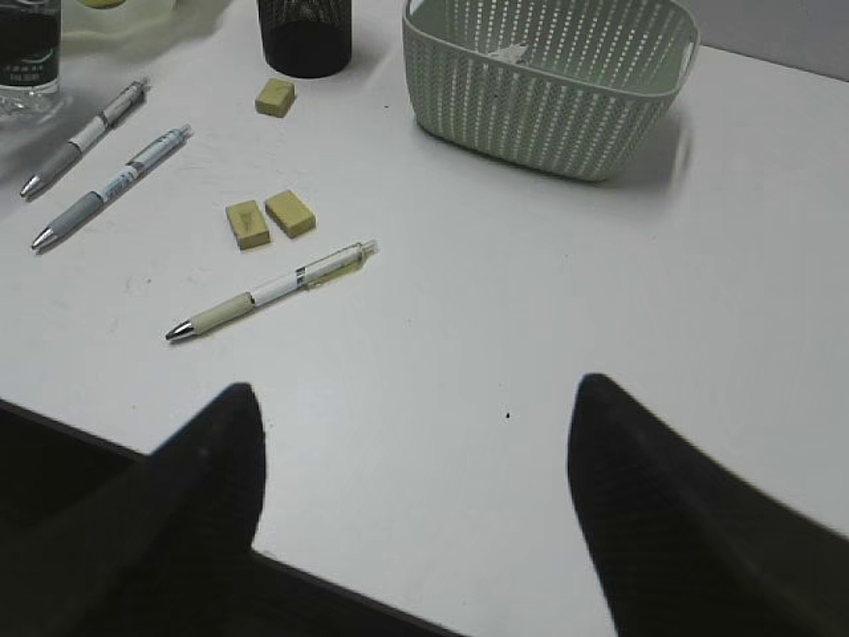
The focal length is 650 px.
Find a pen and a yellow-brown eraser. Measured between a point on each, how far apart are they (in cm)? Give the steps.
Pen: at (349, 258), depth ≈ 43.8 cm
Yellow-brown eraser: at (248, 226), depth ≈ 43.9 cm
Gap in the image plane ≈ 7.1 cm
Depth gap = 43.9 − 43.8 = 0.1 cm
Straight-line distance = √(gap in the image plane² + depth gap²) = √(7.1² + 0.1²) = 7.1 cm
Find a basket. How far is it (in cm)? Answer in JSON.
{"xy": [555, 86], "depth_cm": 43.8}
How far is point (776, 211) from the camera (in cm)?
50.5
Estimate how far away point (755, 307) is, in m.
0.444
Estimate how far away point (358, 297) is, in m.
0.423
